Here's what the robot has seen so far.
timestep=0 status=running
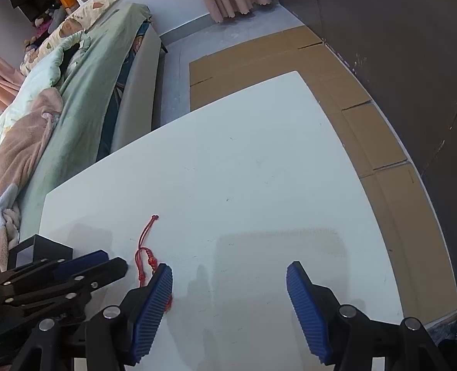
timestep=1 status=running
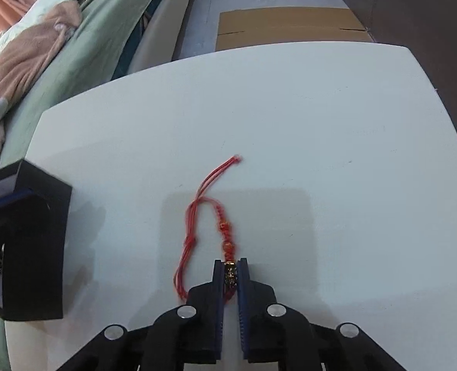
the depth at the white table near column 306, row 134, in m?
0.148 m
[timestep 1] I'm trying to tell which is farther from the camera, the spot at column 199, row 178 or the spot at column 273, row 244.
The spot at column 199, row 178
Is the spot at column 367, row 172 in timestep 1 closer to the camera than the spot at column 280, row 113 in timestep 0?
Yes
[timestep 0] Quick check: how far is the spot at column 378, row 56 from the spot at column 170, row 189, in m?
0.723 m
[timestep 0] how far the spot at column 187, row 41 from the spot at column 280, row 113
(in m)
1.537 m
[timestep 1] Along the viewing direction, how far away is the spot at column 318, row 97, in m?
0.156 m
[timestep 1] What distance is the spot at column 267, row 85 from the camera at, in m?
0.170 m
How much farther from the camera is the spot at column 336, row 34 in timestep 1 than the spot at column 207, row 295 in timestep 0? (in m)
0.633 m
